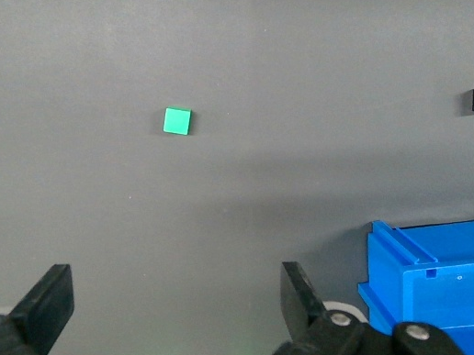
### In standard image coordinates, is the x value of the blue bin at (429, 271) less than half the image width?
no

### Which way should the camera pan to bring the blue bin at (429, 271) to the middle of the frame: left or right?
right

